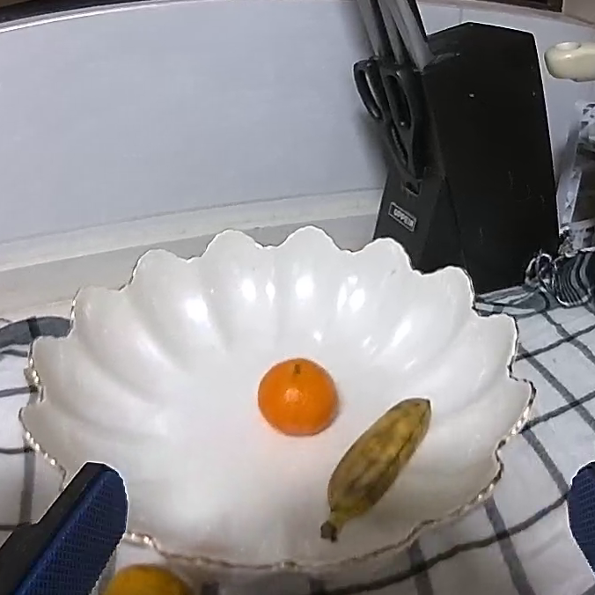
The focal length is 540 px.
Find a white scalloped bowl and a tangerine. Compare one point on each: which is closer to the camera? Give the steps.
White scalloped bowl: pixel (180, 337), depth ≈ 37.9 cm
Tangerine: pixel (297, 396), depth ≈ 30.6 cm
Compare the depths: 30.6 < 37.9
Closer to the camera: tangerine
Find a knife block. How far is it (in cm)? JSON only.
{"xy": [462, 170], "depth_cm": 39.9}
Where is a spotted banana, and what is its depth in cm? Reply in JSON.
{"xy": [378, 465], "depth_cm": 27.3}
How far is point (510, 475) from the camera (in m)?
0.308
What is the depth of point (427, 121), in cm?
37.5
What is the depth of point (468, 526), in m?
0.276
